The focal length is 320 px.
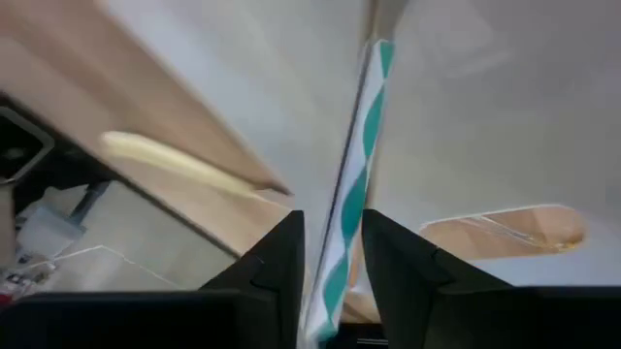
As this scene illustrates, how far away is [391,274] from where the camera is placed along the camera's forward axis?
0.082 meters

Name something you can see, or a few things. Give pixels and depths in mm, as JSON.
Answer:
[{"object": "teal-and-white striped utensil", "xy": [351, 174], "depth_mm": 104}]

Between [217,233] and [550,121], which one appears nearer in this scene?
[550,121]

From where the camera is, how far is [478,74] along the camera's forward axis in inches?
5.19

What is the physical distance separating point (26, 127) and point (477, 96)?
0.975 feet

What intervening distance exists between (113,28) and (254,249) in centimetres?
15.5

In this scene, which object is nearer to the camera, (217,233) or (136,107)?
(136,107)

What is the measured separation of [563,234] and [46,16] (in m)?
0.327

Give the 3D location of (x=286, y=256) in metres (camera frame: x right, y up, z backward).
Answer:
(-0.005, -0.019, -0.072)

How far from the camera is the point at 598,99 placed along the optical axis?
0.131 meters

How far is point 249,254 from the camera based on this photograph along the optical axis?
0.074 metres

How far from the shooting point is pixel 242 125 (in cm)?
19.4

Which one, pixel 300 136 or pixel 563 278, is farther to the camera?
pixel 563 278

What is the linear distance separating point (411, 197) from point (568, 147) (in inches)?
3.34

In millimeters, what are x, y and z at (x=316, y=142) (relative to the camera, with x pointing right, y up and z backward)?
(4, 18, -189)

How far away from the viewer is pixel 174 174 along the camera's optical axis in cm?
25.6

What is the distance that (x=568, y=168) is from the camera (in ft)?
0.528

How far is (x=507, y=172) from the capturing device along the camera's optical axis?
6.77 inches
